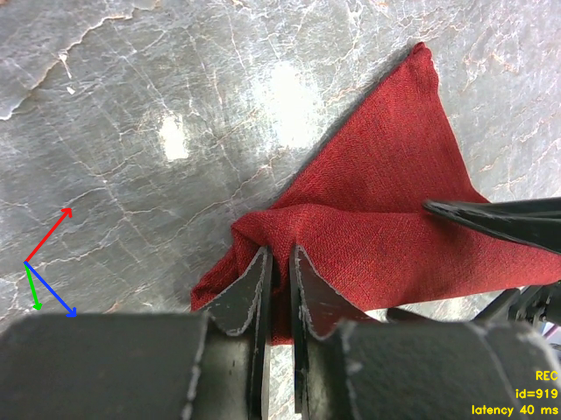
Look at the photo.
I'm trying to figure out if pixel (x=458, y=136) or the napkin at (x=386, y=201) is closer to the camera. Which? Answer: The napkin at (x=386, y=201).
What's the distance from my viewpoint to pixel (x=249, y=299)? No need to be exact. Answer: 3 inches.
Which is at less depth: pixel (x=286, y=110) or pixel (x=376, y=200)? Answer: Pixel (x=286, y=110).
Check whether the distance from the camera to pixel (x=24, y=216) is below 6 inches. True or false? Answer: True.
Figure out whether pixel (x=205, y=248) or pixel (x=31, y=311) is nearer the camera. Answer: Pixel (x=31, y=311).
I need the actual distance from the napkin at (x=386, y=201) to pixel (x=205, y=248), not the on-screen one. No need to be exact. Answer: 4 inches.
